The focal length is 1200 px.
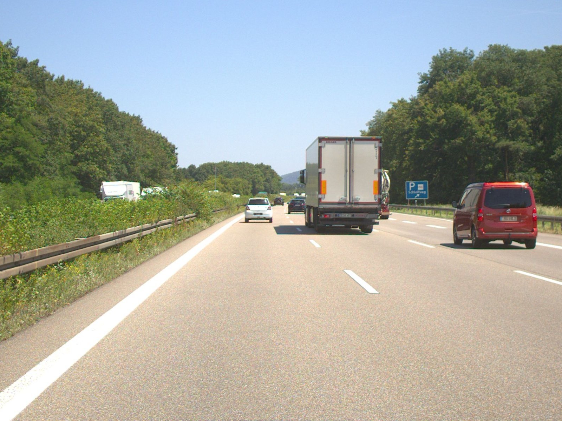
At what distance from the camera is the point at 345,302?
676 inches

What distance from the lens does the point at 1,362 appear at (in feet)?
35.6

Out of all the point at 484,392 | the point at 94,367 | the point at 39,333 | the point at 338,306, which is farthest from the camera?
the point at 338,306

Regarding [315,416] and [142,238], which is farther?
[142,238]

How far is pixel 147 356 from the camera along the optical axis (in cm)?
1144

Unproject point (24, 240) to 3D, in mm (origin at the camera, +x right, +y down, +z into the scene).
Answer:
(-3422, 394, 15983)

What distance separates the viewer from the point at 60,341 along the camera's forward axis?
12.4 meters

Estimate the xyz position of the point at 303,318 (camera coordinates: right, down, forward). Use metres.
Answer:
(0.28, 1.33, 14.94)

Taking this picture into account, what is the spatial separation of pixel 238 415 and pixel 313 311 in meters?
7.56

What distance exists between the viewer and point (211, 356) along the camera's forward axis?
1142cm

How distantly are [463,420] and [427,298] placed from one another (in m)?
9.84

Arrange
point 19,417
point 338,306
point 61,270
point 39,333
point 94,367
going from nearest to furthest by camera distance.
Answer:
point 19,417
point 94,367
point 39,333
point 338,306
point 61,270

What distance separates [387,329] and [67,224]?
1156cm

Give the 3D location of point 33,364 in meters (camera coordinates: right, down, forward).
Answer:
(-2.21, 1.37, 10.74)

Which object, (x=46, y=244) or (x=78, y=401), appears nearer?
(x=78, y=401)

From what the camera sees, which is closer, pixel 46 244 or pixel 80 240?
pixel 46 244

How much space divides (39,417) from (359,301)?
9662mm

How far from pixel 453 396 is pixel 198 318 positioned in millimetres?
6191

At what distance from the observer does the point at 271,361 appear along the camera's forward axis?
35.9ft

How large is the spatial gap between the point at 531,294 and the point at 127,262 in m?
9.63

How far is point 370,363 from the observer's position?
1092 cm

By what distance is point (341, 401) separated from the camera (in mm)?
8910

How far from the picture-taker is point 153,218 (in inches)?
1329
